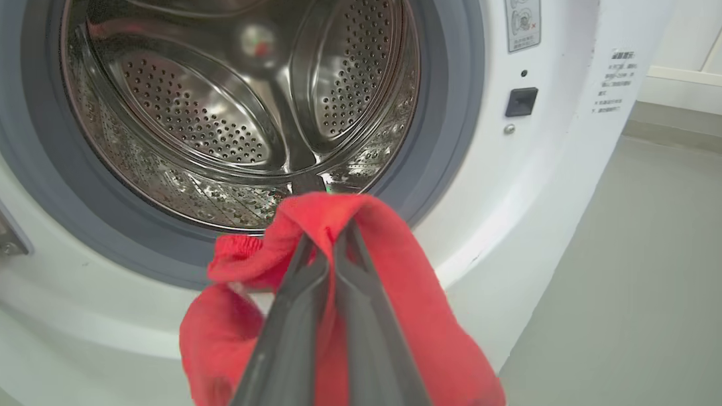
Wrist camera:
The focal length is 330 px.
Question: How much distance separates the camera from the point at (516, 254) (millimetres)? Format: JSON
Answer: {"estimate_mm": 353}

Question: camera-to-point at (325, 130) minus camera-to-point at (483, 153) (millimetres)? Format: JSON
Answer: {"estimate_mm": 375}

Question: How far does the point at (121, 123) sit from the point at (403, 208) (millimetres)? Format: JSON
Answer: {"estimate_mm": 514}

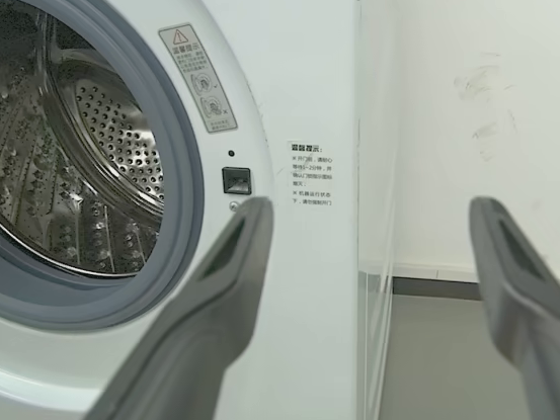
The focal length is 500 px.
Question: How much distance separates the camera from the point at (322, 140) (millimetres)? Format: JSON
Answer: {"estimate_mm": 356}

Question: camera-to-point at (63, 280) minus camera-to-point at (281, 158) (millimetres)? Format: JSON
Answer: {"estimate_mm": 231}

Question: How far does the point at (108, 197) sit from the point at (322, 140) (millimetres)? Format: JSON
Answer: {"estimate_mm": 631}

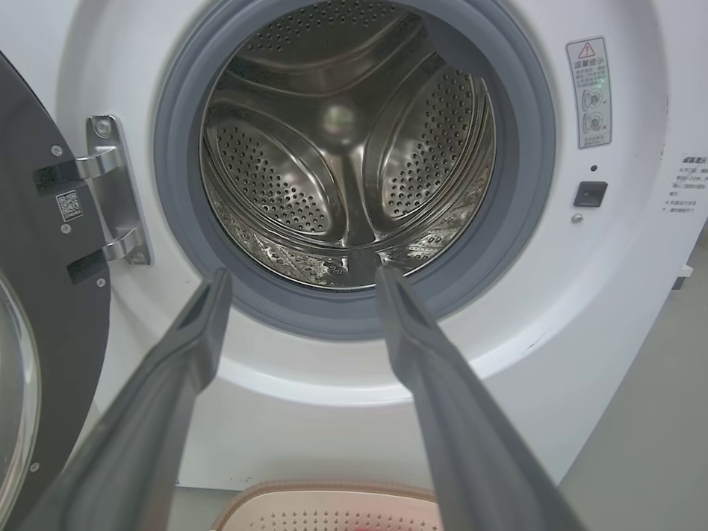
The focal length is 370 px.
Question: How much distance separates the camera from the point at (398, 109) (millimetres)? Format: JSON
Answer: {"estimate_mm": 670}

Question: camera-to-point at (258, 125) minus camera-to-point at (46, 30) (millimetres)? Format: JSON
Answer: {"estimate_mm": 434}

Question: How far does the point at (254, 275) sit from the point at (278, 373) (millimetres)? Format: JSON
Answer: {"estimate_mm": 121}

